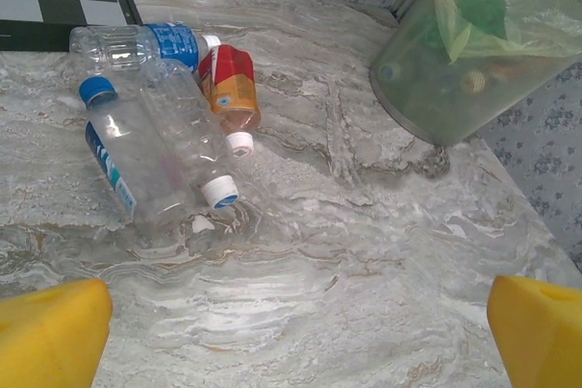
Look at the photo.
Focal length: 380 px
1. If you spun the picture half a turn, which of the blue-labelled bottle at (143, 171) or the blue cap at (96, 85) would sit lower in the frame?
The blue cap.
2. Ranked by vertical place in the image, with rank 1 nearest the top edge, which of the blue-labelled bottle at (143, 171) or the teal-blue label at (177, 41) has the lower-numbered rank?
The teal-blue label.
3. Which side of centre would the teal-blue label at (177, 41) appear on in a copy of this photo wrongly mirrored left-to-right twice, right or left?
Left.
